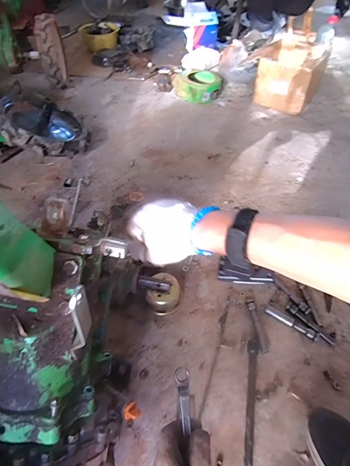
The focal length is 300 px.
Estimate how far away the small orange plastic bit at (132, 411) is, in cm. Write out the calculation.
Edges: (123, 417), (139, 408)
Real size ≈ 2.9 cm
Size in pixels = √((139 - 123)² + (417 - 408)²) = 18 px
Distance = focal length × real size / size in pixels = 300 × 2.9 / 18 = 48.3 cm
